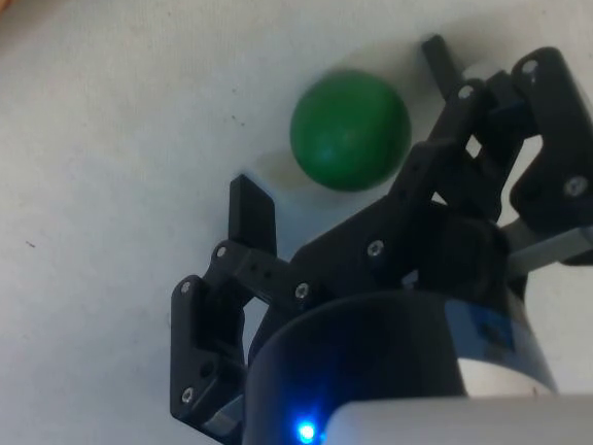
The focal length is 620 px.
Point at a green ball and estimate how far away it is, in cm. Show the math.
Position in the image: (351, 121)
Opposite edges: (290, 130), (410, 130)
Size in the image = 410 - 290 = 120 px
Actual size: about 4.2 cm
Depth = focal length * actual size / size in the image = 620 * 4.2 / 120 = 21.7 cm
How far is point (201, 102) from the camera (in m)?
0.246
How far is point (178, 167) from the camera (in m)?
0.270
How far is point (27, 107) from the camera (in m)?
0.249
